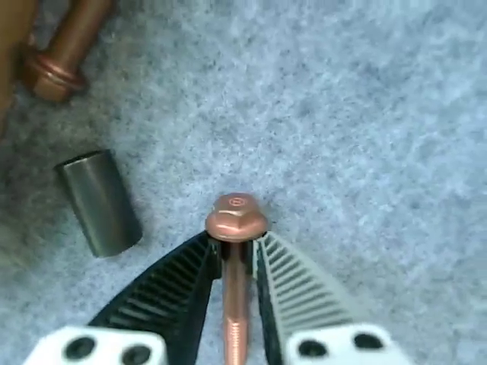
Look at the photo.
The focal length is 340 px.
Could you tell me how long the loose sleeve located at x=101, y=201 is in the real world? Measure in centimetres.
Measured end to end, the loose sleeve located at x=101, y=201 is approximately 3.3 centimetres.
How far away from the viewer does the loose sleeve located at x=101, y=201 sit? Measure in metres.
The distance from the camera to the loose sleeve located at x=101, y=201 is 0.105 metres.
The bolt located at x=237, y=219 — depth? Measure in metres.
In this image, the depth of the bolt located at x=237, y=219 is roughly 0.107 metres.
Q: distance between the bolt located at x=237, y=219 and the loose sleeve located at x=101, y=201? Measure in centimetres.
The real-world distance between the bolt located at x=237, y=219 and the loose sleeve located at x=101, y=201 is approximately 4.1 centimetres.
